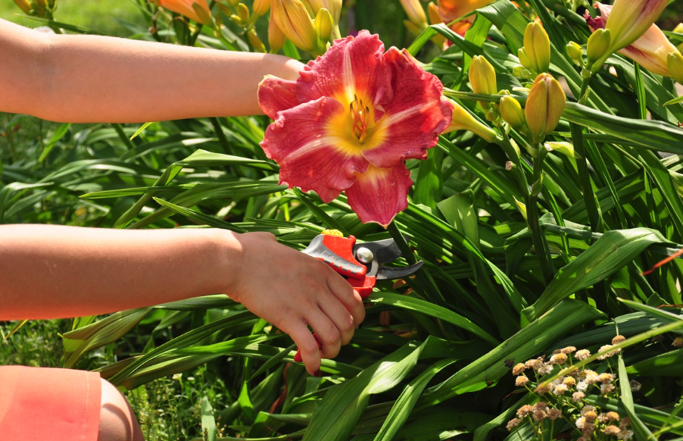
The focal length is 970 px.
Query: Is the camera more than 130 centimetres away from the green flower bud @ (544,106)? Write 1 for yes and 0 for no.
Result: 0
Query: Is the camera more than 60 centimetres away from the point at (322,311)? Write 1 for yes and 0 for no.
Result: 1
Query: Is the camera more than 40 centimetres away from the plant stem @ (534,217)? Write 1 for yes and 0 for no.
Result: 1
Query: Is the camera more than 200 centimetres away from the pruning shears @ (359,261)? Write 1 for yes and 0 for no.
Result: 0
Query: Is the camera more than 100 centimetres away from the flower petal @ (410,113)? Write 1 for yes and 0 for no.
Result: 0
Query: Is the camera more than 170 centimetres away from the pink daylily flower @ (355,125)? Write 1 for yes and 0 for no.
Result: 0
